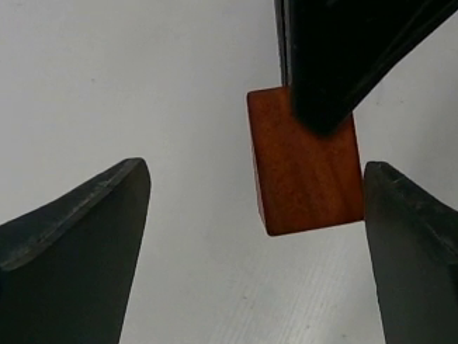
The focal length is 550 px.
<question>what depth is the reddish-brown block at</question>
<answer>About 15.5 cm.</answer>
<question>Where's the reddish-brown block relative to the claw, left or right?</question>
<answer>Right, I think.</answer>
